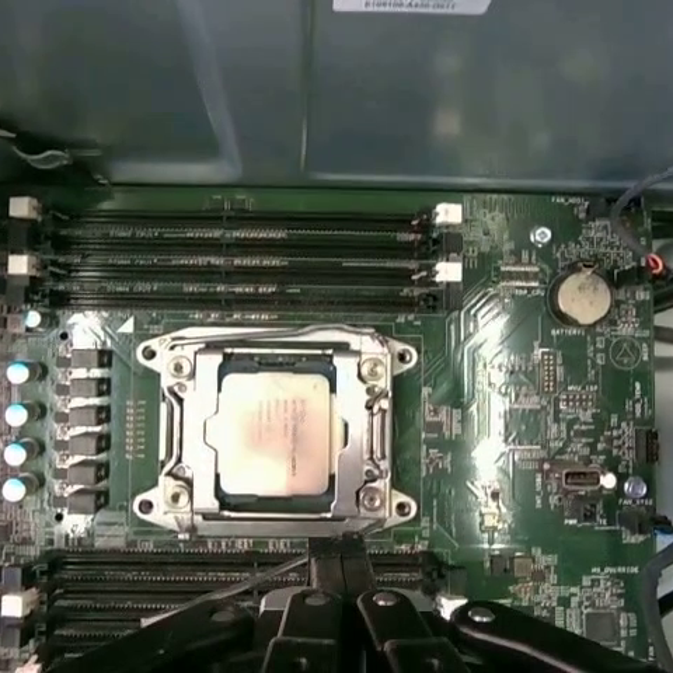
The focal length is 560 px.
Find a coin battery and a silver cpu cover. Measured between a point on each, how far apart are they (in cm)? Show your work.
Coin battery: pixel (582, 295), depth ≈ 20.4 cm
Silver cpu cover: pixel (181, 419), depth ≈ 19.9 cm
Offset across the image ≈ 15.3 cm
Depth offset = 20.4 - 19.9 = 0.5 cm
Straight-line distance = √(offset across the image² + depth offset²) = √(15.3² + 0.5²) = 15.3 cm
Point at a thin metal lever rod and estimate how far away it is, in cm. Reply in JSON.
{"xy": [258, 578], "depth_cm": 19.5}
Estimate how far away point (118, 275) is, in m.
0.204
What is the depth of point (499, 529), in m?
0.205
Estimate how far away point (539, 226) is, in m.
0.210
